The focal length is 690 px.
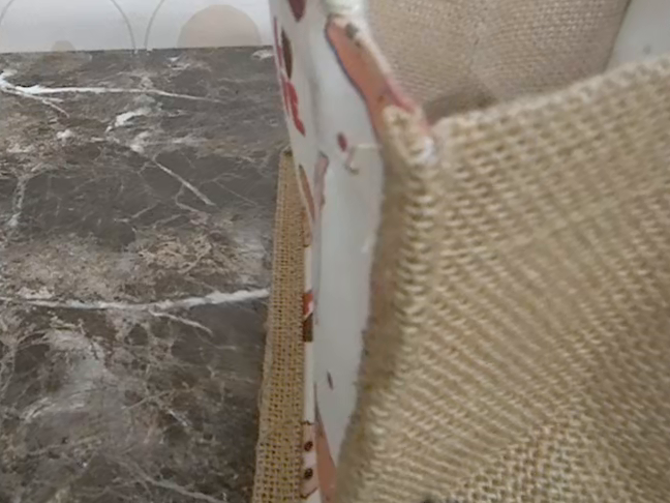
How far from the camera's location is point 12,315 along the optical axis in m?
0.262

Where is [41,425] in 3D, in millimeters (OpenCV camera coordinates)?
(-99, 58, 231)

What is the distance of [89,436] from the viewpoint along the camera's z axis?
0.232m

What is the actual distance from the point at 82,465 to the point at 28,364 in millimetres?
45

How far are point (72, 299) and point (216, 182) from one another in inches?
3.82

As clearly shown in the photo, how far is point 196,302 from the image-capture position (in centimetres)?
28.4

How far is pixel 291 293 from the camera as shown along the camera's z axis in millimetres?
290

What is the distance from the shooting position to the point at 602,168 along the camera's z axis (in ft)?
0.425

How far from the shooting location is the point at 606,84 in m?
0.120

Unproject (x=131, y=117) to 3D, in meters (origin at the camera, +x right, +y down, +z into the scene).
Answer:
(-0.109, -0.068, 0.375)

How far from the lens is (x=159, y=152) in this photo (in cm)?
35.4

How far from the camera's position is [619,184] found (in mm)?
135

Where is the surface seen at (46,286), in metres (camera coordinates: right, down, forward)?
(-0.117, 0.016, 0.276)

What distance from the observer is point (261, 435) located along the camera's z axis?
0.245 m
